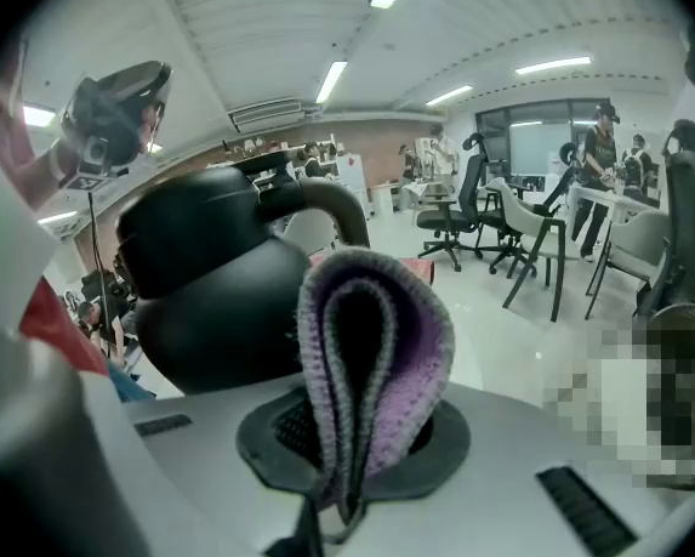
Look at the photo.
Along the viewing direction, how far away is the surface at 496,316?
About 95.1 cm.

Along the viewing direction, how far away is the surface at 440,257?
About 178.1 cm.

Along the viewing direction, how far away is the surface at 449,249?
About 159.4 cm.

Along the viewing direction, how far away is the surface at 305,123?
About 329.1 cm.

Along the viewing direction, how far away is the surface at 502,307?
About 98.7 cm.

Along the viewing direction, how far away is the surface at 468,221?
About 135.2 cm.

